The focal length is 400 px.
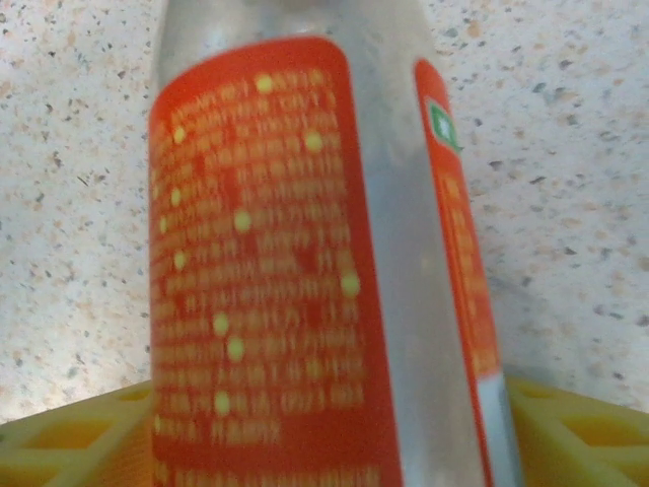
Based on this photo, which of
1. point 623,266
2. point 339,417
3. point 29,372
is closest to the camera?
point 339,417

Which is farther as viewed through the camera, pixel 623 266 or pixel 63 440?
pixel 623 266

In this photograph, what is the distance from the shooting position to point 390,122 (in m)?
0.063

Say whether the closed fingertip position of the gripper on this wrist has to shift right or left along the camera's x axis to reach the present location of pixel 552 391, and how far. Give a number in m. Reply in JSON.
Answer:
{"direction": "right", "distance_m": 0.044}

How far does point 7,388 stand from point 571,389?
163mm

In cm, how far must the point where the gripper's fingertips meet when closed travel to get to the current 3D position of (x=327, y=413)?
4.1

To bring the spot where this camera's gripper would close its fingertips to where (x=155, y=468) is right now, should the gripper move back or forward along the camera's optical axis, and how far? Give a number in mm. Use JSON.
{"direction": "back", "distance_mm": 28}

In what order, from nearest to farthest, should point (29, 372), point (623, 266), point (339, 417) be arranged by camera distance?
1. point (339, 417)
2. point (623, 266)
3. point (29, 372)

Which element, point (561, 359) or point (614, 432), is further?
point (561, 359)

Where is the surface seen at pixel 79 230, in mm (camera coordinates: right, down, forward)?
(-79, -5, 127)

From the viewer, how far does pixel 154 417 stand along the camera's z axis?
67mm

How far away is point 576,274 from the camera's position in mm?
93

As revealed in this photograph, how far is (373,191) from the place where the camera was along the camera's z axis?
2.37 inches

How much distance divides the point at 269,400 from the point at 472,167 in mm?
77

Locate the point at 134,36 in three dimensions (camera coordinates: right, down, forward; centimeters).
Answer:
(-6.4, -7.0, 13.1)

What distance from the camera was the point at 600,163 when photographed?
9.5cm

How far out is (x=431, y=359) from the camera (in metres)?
0.058

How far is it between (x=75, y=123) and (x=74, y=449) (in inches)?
4.42

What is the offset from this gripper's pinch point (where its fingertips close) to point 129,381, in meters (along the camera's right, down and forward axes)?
(-0.059, 0.005, 0.023)

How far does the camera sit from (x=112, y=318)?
120 mm

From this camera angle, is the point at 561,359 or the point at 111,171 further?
the point at 111,171

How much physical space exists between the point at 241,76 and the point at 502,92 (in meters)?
0.072

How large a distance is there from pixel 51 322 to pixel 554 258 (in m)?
0.147

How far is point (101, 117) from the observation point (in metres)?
0.130

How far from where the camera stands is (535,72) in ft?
0.330

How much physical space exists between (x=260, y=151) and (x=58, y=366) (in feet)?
0.358

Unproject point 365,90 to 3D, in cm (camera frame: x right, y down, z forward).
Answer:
(0.6, -2.5, 6.3)
